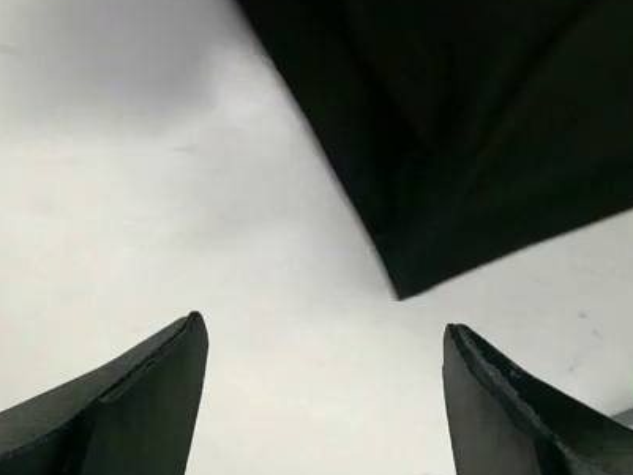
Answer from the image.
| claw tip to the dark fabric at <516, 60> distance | 104 millimetres |
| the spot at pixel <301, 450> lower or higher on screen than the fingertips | lower |
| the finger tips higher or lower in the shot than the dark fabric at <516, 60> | lower |
